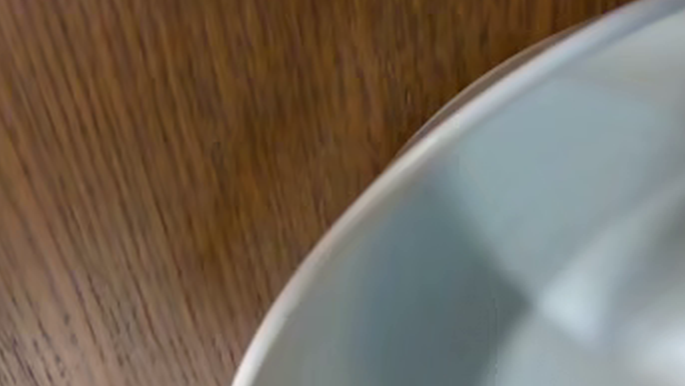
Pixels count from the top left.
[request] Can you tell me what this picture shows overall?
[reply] It is a blurry close-up of a brown surface with wood grain. A large, pale grey, shiny-looking object with a curved rim fills the lower right, and it is cut off by the edge of the photo.
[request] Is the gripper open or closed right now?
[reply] No gripper is visible
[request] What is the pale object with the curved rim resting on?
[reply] It appears to be resting on a brown wood-grain surface.
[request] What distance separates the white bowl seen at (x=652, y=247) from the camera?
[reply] The depth is 9.4cm.
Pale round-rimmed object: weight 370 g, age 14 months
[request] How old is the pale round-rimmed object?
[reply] 14 months
